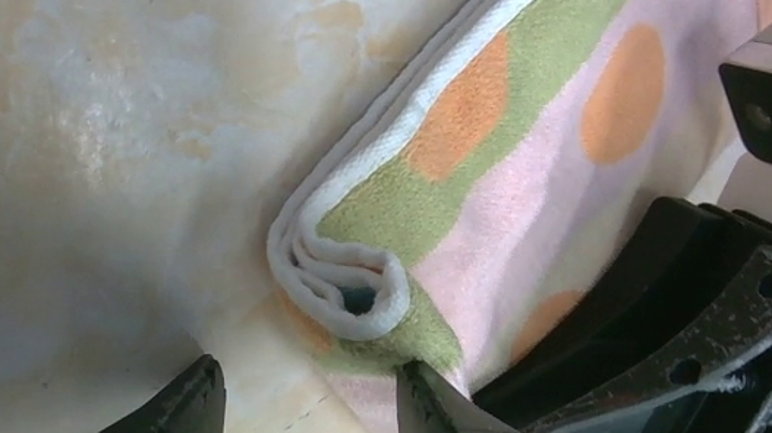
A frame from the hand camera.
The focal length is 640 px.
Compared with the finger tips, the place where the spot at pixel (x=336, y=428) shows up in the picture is lower.
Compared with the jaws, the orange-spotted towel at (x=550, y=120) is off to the right.
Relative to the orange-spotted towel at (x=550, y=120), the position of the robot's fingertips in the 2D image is lower.
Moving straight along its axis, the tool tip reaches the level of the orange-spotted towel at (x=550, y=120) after 7.8cm.
